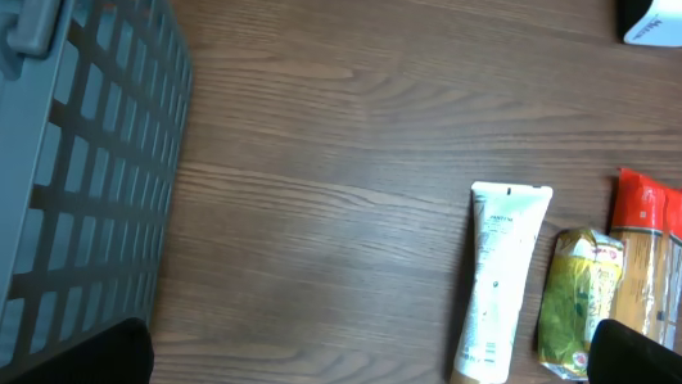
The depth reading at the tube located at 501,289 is 36.9 cm.
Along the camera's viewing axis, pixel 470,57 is 44.2 cm out.
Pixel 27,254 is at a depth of 17.4 cm.
